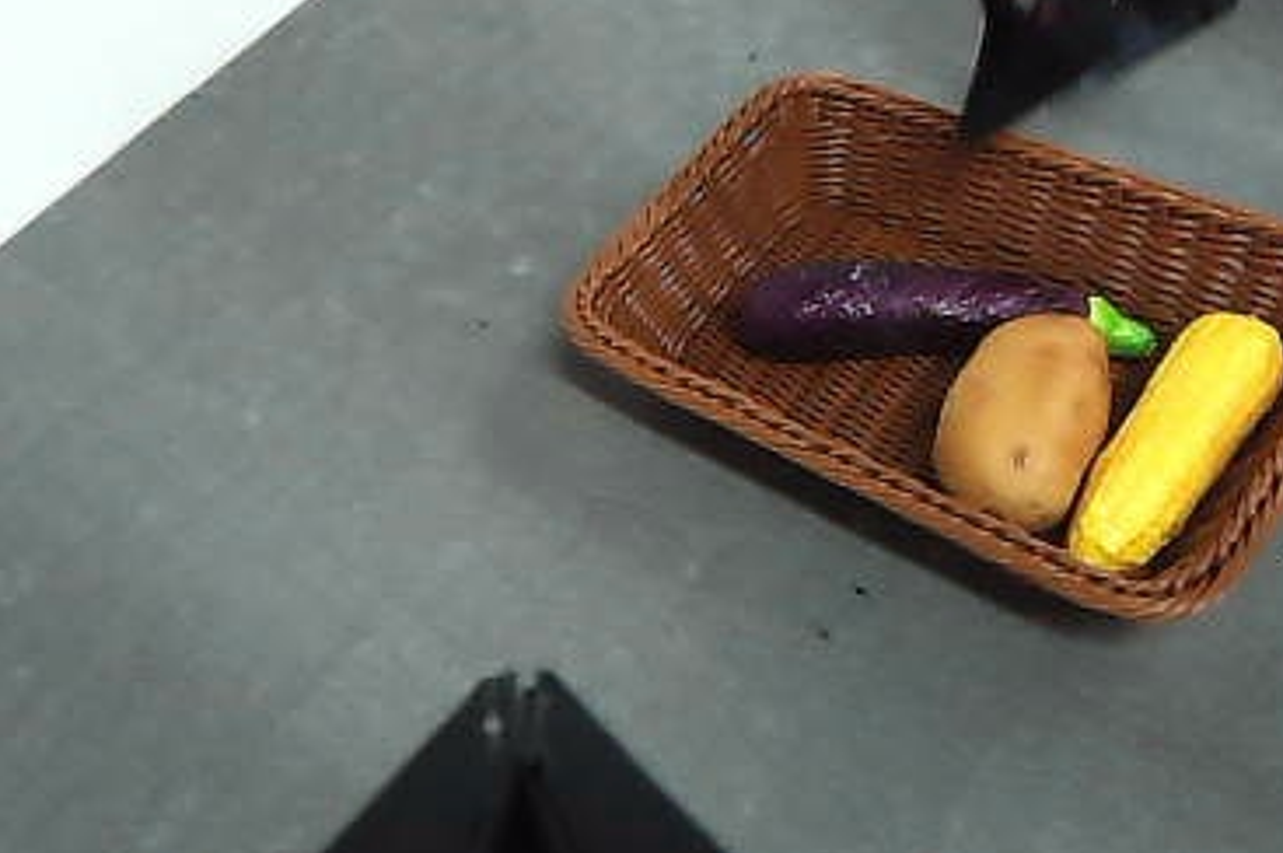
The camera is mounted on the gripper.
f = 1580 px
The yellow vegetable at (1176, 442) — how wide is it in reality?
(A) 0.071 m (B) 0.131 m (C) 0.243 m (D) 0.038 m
(D)
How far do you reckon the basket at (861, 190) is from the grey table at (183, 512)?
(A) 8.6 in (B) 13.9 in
(B)
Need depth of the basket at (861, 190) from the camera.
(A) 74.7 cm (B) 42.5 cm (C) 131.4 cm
(A)
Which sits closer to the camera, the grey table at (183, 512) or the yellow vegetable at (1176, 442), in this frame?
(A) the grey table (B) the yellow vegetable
(B)
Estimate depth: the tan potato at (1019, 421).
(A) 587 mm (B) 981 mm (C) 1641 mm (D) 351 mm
(A)
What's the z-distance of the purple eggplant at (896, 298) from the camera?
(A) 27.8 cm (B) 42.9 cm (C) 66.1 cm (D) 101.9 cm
(C)
